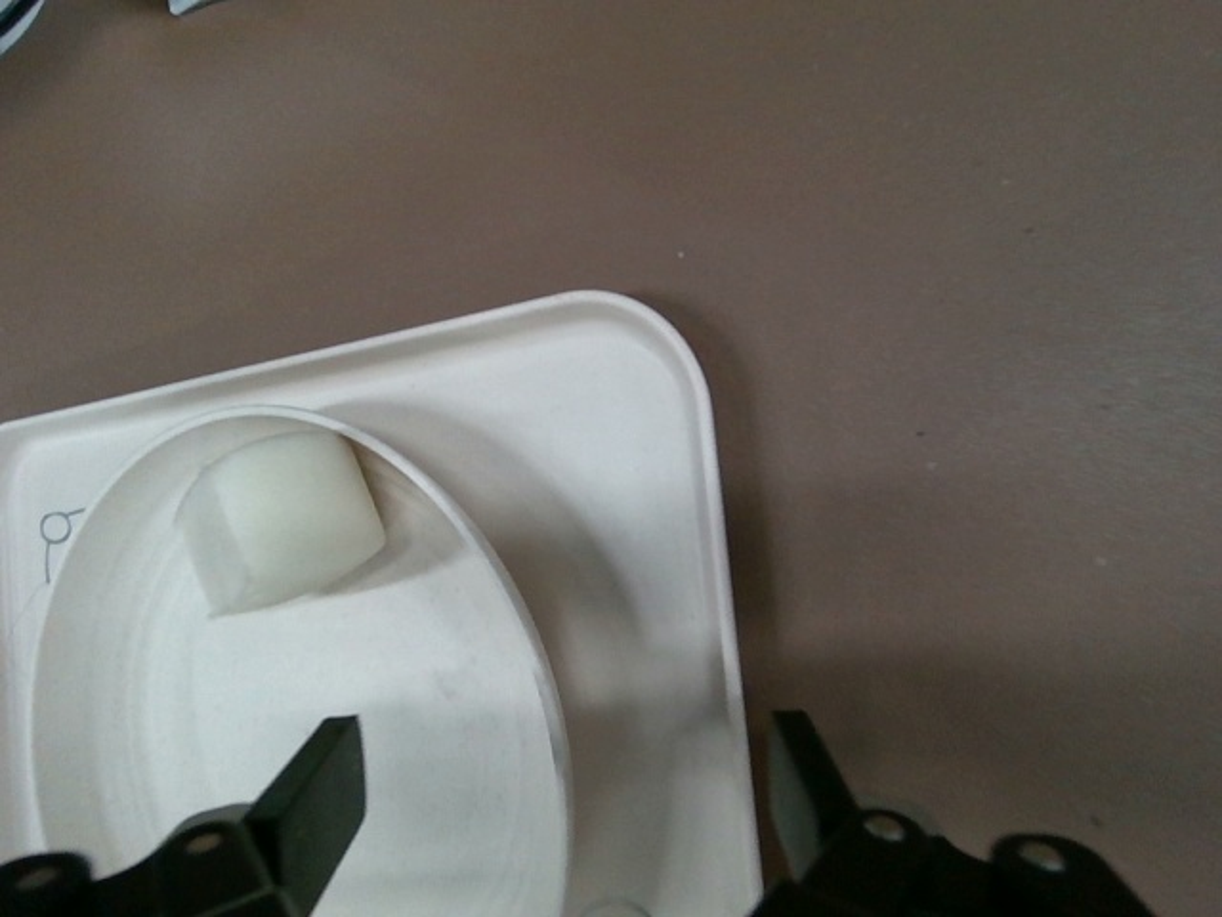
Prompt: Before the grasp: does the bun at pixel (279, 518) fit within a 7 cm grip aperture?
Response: Yes

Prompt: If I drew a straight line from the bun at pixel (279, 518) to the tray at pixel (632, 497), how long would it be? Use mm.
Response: Approx. 92 mm

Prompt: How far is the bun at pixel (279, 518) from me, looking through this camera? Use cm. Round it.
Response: Approx. 19 cm

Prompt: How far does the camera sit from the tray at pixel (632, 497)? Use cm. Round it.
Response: Approx. 19 cm

